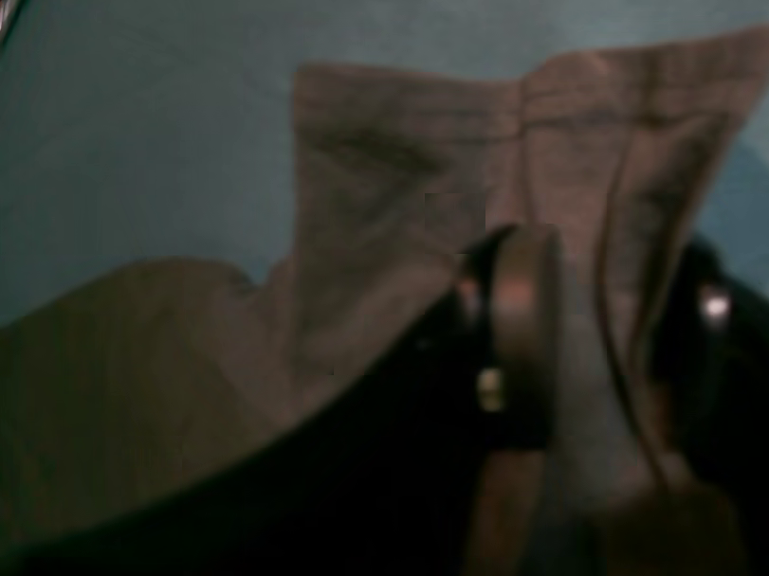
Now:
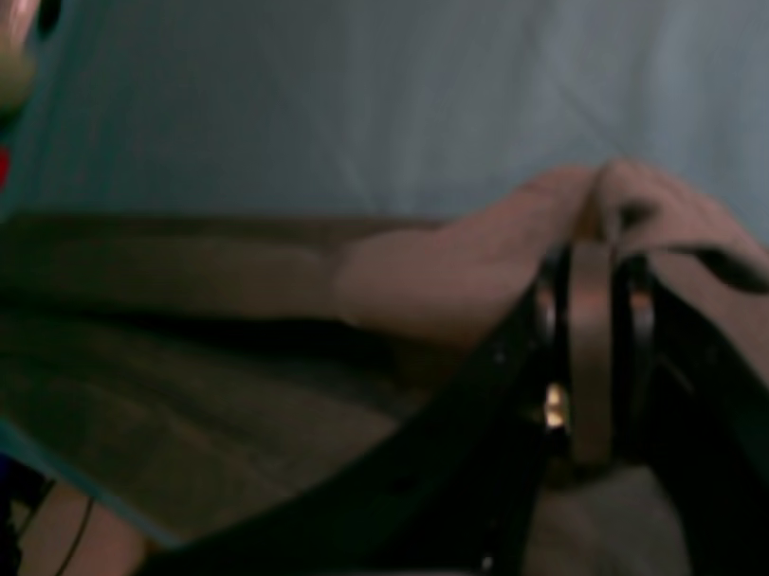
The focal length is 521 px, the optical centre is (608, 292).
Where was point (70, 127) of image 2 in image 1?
out of view
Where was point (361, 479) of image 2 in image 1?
on the gripper
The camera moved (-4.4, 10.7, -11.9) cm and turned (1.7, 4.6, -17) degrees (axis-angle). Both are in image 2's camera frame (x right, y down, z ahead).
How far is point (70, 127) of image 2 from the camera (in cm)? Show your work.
Same point in image 1: out of view, so can't triangulate
Depth by eye ~ 42.3 cm
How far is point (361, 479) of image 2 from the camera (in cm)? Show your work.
Same point in image 1: it moves with the camera, so can't triangulate
Depth by eye ~ 6.0 cm
